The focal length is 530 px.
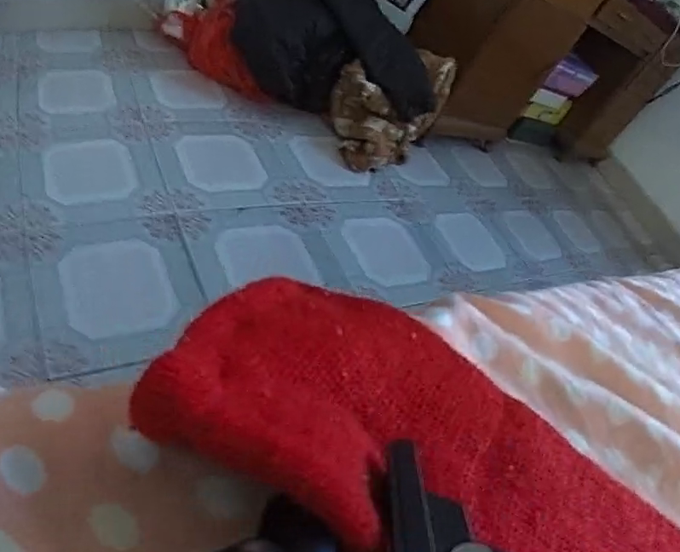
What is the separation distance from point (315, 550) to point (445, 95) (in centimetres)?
137.4

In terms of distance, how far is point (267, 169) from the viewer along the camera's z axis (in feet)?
3.664

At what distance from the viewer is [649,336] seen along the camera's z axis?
0.214 meters

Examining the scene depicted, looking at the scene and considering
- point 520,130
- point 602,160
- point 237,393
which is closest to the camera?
point 237,393

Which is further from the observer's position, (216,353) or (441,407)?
(441,407)

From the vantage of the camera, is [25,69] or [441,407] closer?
[441,407]

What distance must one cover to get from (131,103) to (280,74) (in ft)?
1.168

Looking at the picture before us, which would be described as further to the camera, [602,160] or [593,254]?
[602,160]

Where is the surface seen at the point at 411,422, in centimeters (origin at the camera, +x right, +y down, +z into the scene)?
(1.7, 3.4, 11.8)

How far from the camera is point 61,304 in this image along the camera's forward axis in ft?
2.384

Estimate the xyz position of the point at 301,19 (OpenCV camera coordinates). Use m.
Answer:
(-0.100, -0.635, 1.175)

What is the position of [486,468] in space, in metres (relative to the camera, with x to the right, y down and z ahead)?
(0.035, 0.047, 0.117)

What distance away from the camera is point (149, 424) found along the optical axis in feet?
0.302

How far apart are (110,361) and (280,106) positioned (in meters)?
0.824

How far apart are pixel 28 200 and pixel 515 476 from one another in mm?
939

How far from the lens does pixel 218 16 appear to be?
1202 millimetres

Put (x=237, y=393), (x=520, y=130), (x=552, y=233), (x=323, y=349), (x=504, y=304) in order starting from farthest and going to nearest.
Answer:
(x=520, y=130)
(x=552, y=233)
(x=504, y=304)
(x=323, y=349)
(x=237, y=393)

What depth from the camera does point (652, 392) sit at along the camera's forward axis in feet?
0.575

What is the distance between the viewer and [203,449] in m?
0.090

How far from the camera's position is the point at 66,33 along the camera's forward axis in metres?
1.147

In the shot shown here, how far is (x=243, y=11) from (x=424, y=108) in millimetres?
524

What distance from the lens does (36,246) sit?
76.5cm

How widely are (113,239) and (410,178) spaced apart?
30.45 inches
